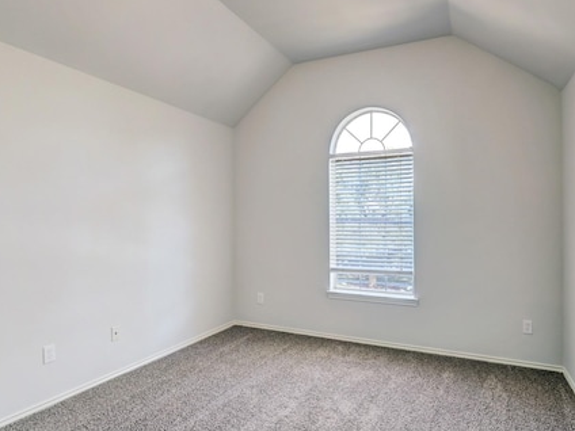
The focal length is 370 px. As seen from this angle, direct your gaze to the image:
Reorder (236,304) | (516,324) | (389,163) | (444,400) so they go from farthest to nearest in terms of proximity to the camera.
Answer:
(236,304) → (389,163) → (516,324) → (444,400)

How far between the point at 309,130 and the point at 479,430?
3.01 meters

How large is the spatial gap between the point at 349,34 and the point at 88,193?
2575mm

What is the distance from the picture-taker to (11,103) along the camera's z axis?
2518 millimetres

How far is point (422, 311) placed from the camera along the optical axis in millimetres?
3435

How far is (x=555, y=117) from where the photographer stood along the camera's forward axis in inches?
115

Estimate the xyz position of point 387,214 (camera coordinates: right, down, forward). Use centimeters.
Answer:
(100, -1, 366)

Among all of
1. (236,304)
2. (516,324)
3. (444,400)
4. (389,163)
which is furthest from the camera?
(236,304)

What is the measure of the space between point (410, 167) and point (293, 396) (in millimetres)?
2261

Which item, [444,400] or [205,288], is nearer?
[444,400]

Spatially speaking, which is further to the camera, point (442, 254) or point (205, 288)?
point (205, 288)

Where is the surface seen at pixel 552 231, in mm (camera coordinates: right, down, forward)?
(2192, 130, 2922)

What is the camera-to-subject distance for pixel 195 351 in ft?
12.0

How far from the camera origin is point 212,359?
3431mm

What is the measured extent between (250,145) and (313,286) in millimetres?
1766

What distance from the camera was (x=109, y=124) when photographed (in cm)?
315

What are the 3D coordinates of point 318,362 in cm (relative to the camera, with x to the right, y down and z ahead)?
(28, 130, 329)

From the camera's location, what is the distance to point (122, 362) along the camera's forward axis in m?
3.24

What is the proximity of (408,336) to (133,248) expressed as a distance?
8.67 feet

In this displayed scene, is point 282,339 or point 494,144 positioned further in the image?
point 282,339

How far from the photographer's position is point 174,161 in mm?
3750

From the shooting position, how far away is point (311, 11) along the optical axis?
2993 mm

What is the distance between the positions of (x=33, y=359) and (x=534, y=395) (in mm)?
3448
